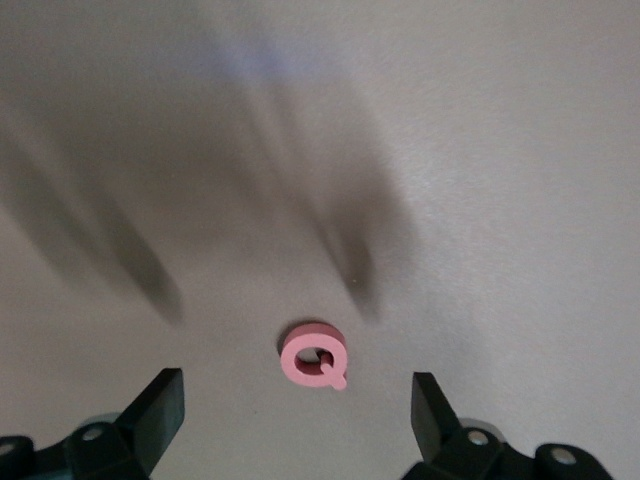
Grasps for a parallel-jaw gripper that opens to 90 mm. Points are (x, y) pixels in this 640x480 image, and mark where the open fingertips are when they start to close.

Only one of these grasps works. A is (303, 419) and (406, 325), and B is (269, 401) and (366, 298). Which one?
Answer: B

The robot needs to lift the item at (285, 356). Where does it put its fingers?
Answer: [[258, 356], [368, 355]]

